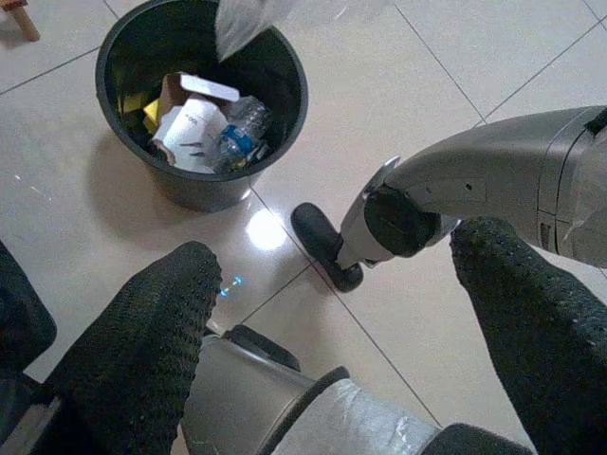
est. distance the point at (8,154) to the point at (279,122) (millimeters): 448
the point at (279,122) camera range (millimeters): 568
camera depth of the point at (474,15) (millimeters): 895
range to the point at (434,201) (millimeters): 330
